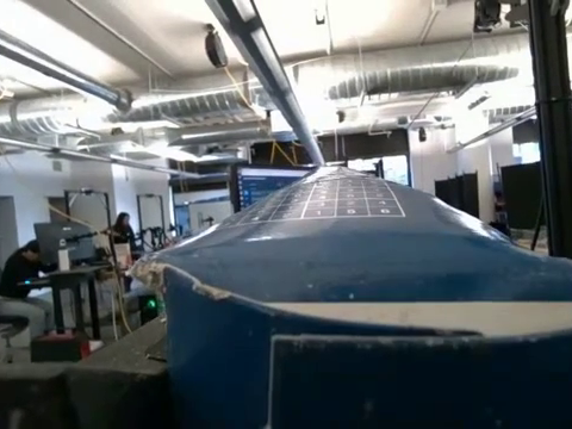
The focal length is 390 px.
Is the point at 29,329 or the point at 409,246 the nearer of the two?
the point at 409,246

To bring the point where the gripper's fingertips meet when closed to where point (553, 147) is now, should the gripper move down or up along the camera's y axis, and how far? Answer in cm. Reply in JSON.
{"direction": "up", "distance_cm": 11.5}

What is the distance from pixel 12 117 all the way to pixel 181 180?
1.894 meters

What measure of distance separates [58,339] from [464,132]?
508.7 cm

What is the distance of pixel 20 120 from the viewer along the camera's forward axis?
4299 mm

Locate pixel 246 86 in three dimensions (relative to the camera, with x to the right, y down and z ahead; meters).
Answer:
(-0.416, -1.348, 4.089)

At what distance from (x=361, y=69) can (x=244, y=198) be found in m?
3.378

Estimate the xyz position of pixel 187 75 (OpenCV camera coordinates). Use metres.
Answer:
(-1.049, -1.488, 4.186)

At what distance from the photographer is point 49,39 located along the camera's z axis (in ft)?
10.907

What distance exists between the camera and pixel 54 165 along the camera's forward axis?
5.094 metres

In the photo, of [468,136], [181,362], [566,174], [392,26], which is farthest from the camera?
[468,136]

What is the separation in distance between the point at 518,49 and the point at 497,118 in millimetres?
1425

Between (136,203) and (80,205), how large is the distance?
0.688 m

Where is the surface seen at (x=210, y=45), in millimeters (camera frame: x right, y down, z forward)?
(-662, -1482, 3422)

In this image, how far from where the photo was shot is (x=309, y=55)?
3878mm

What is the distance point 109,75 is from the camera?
4023mm

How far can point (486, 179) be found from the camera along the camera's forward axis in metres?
4.971

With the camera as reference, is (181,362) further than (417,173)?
No

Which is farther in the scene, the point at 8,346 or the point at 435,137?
the point at 435,137

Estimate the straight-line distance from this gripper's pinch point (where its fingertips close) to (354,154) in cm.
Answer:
528.8

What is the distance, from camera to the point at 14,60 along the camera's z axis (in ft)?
9.811

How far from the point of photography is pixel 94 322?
382.8 centimetres

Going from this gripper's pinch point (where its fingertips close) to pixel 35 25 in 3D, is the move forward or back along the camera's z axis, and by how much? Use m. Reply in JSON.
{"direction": "forward", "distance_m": 3.023}

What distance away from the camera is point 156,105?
426.6 cm

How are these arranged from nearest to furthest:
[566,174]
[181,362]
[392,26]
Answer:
[181,362] < [566,174] < [392,26]

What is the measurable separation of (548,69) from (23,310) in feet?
13.805

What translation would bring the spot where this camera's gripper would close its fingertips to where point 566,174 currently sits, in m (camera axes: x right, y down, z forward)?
(0.380, -0.076, 0.411)
